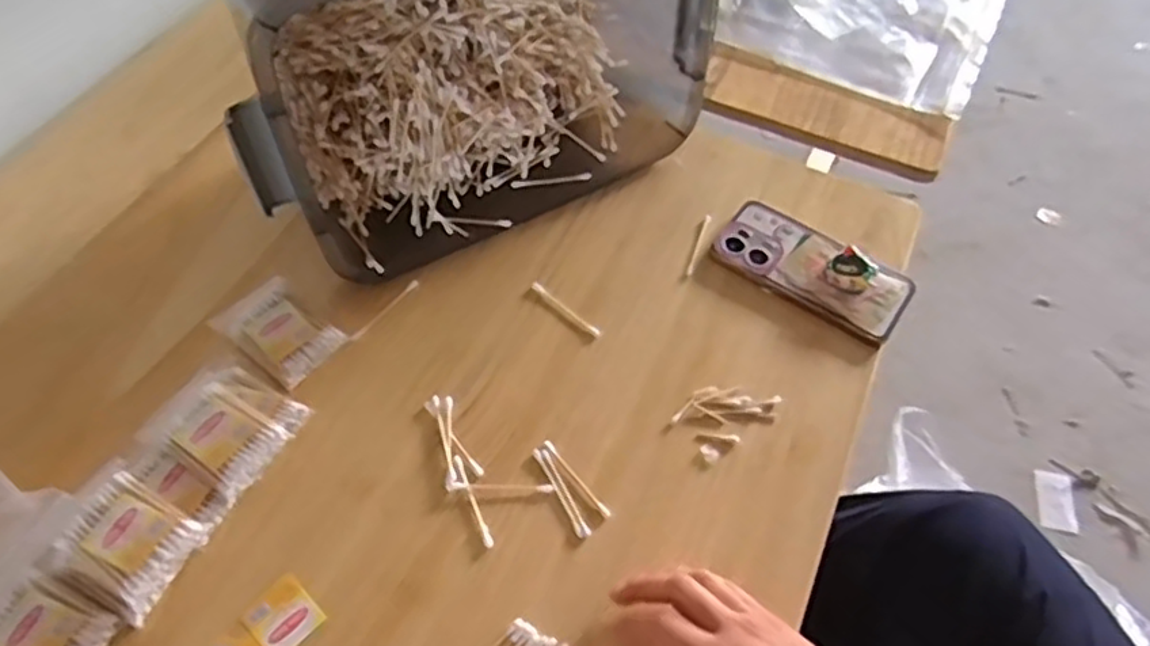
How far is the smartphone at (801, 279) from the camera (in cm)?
67.5
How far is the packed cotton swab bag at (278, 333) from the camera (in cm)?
62.0
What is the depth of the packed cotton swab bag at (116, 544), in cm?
51.3
